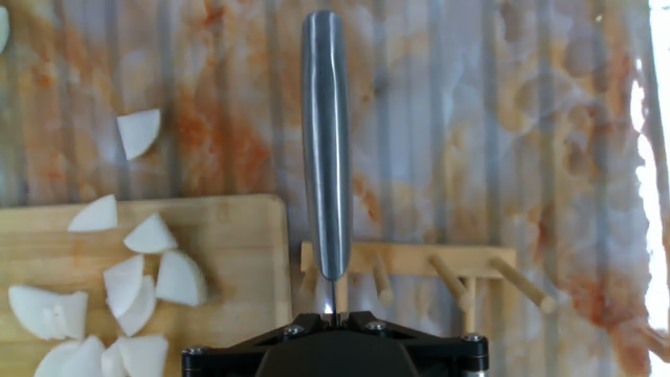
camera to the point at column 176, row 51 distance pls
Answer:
13.9 in.
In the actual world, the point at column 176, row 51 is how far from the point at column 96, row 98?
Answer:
2.8 in.
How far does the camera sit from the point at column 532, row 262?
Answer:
14.1 in.
